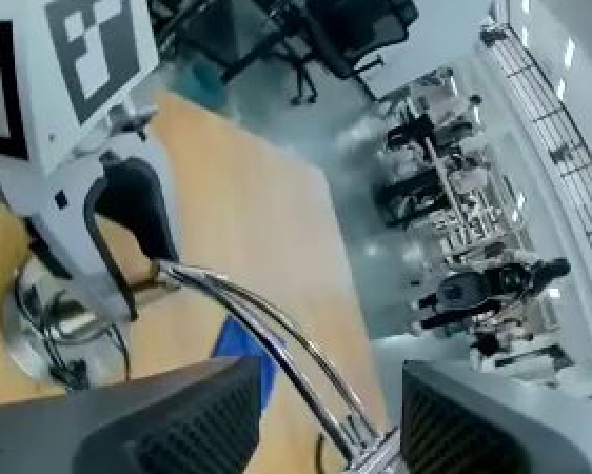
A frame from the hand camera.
**Question:** Tell me the distance from the camera to point 188,129. Report lengths in millimetres.
**Answer:** 628 millimeters

**Question:** Is point 382,291 set back farther from the camera than point 411,312? (Y/N)
**Answer:** N

**Question:** Along the viewing direction, how far away is point 43,279? Report lengths in millimetres.
**Answer:** 302 millimeters

**Question:** Work out how far point 114,55 is from the camera's viewpoint. Report lengths in millimetres.
**Answer:** 120 millimeters

**Question:** distance from camera to point 348,329? Report lengths in millimetres.
**Answer:** 890 millimeters

